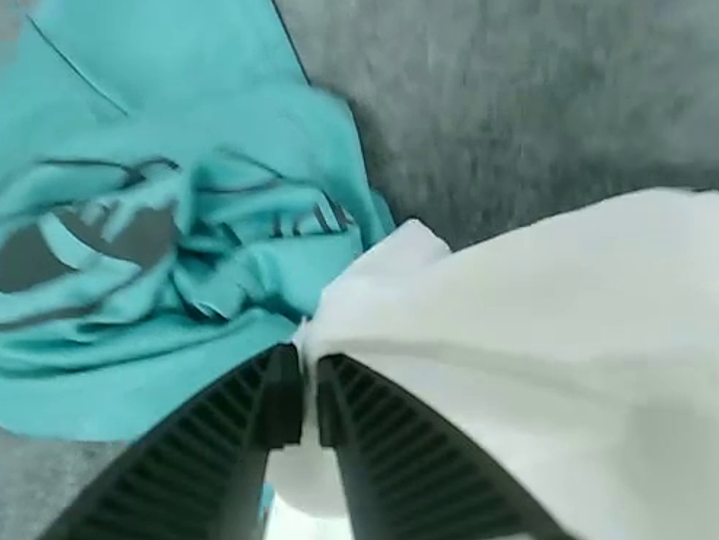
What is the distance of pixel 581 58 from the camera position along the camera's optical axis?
0.221m

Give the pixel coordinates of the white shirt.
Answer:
[578, 323]

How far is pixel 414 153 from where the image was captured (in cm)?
22.8

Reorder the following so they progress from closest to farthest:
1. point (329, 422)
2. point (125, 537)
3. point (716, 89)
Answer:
point (125, 537) → point (329, 422) → point (716, 89)

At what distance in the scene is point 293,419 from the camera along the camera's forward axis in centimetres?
12.7

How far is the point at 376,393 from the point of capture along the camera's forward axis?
12.1 centimetres

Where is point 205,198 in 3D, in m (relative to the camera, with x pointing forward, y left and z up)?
(0.227, 0.053, 0.025)

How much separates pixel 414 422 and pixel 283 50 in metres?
0.165

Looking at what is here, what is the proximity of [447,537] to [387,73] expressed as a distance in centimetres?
17.2

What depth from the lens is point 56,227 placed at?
0.226 m

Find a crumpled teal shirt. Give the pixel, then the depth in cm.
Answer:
(143, 236), 22.1 cm

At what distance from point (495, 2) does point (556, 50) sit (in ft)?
0.085

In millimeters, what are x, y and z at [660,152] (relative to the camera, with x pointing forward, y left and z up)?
(222, -99, 39)

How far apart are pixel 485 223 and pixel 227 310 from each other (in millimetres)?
93

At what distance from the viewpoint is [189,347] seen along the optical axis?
0.230 metres

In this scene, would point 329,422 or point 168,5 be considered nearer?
point 329,422

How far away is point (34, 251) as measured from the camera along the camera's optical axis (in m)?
0.226

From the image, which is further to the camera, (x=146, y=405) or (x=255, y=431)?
(x=146, y=405)

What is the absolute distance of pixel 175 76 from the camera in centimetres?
23.9
